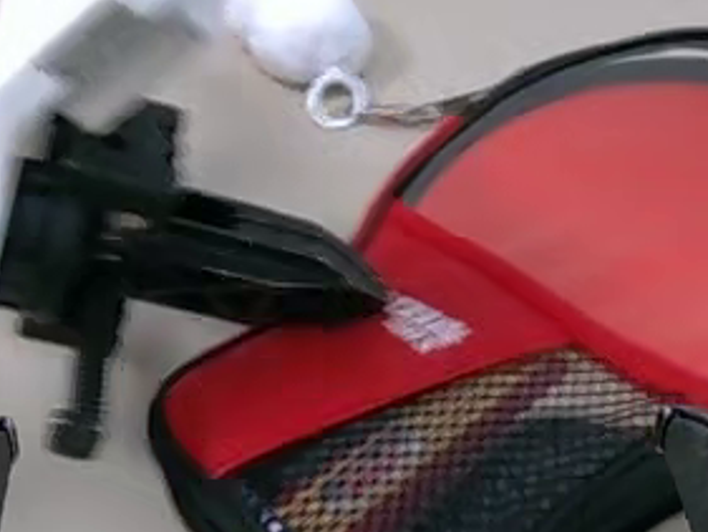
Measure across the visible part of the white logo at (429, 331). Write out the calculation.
Real size ≈ 2.3 cm
Edges: (387, 310), (454, 344)
Apparent size = √((454 - 387)² + (344 - 310)²) = 75 px
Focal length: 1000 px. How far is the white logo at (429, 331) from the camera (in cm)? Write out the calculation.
Depth = focal length · real size / apparent size = 1000 · 2.3 / 75 = 30.7 cm
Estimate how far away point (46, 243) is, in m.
0.243
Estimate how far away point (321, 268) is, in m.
0.278
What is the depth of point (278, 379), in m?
0.291
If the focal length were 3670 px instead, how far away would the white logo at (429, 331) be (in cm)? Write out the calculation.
Depth = focal length · real size / apparent size = 3670 · 2.3 / 75 = 112.5 cm
